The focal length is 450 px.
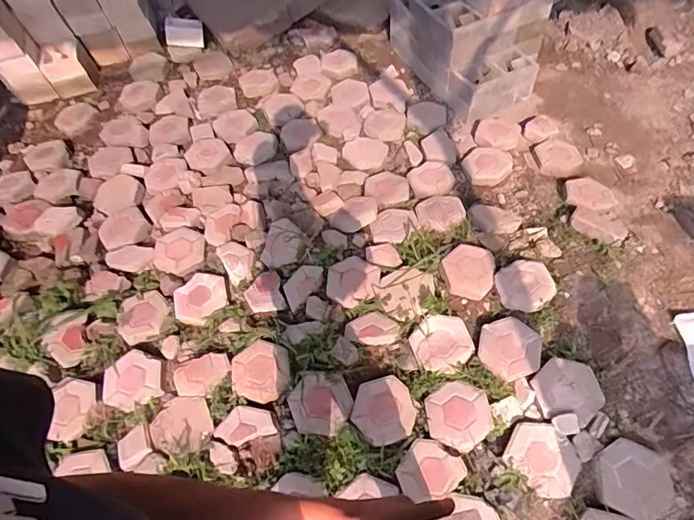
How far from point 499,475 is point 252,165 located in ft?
5.289

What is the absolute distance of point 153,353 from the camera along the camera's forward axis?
5.321 ft

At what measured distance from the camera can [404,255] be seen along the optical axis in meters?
1.702

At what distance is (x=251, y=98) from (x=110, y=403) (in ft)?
5.034

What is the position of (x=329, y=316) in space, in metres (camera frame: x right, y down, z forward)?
(-0.063, 0.202, 1.619)

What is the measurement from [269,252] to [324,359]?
1.626 feet

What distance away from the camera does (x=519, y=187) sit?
1.893 meters

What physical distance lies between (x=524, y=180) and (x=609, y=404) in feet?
3.174

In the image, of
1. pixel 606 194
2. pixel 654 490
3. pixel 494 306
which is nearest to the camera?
pixel 654 490

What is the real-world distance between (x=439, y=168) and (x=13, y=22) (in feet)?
6.354

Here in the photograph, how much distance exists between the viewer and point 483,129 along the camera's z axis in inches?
83.96

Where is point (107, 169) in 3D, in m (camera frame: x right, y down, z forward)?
(-1.056, -0.402, 2.042)

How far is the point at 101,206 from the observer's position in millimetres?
2009

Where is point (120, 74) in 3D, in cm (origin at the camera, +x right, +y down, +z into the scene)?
(-116.4, -95.8, 237.3)

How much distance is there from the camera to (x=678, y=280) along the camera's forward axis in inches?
60.26

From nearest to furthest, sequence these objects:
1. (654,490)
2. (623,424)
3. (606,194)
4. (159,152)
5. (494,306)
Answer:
(654,490)
(623,424)
(494,306)
(606,194)
(159,152)

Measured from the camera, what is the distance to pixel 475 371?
4.732ft

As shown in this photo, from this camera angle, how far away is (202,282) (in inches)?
68.62

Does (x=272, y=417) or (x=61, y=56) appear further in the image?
(x=61, y=56)

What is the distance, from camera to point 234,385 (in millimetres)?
1527

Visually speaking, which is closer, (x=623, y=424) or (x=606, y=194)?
(x=623, y=424)

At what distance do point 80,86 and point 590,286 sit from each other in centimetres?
249.5

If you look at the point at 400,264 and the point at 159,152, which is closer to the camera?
the point at 400,264
